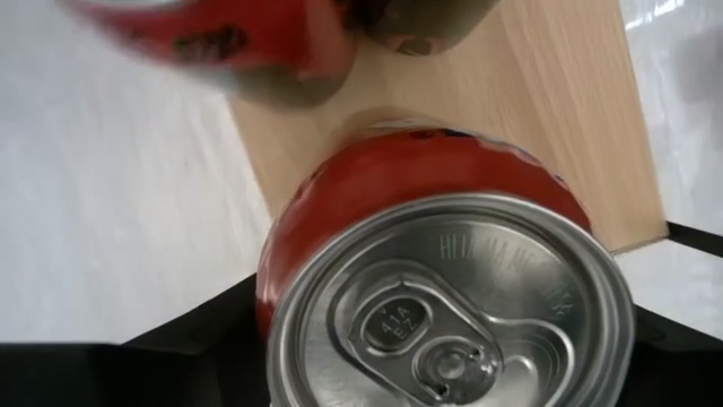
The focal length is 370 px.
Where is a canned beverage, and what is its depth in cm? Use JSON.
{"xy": [443, 294], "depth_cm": 6.2}
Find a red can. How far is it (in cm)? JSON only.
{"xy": [423, 162], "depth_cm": 6.9}
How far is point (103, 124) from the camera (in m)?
0.226
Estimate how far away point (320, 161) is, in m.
0.182
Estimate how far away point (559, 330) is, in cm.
6.5
